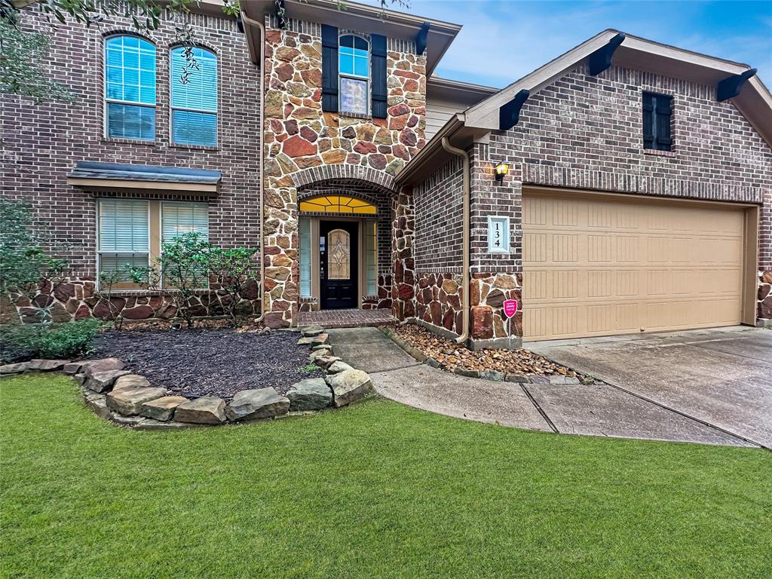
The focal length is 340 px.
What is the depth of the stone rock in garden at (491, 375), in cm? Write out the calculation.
Endpoints: (479, 373), (503, 377)
Real span ≈ 29.2 cm
Apparent span = √((503 − 479)² + (377 − 373)²) = 24 px
Depth = focal length × real span ÷ apparent span = 340 × 29.2 ÷ 24 = 413.7 cm
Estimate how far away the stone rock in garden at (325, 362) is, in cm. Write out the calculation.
Endpoints: (314, 363), (341, 360)
Real span ≈ 32.9 cm
Apparent span = √((341 − 314)² + (363 − 360)²) = 27 px
Depth = focal length × real span ÷ apparent span = 340 × 32.9 ÷ 27 = 414.3 cm
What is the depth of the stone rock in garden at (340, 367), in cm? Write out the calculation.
Endpoints: (327, 374), (353, 367)
Real span ≈ 30.3 cm
Apparent span = √((353 − 327)² + (374 − 367)²) = 27 px
Depth = focal length × real span ÷ apparent span = 340 × 30.3 ÷ 27 = 381.6 cm
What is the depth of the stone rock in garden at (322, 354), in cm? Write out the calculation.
Endpoints: (308, 358), (331, 352)
Real span ≈ 31.6 cm
Apparent span = √((331 − 308)² + (358 − 352)²) = 24 px
Depth = focal length × real span ÷ apparent span = 340 × 31.6 ÷ 24 = 447.7 cm
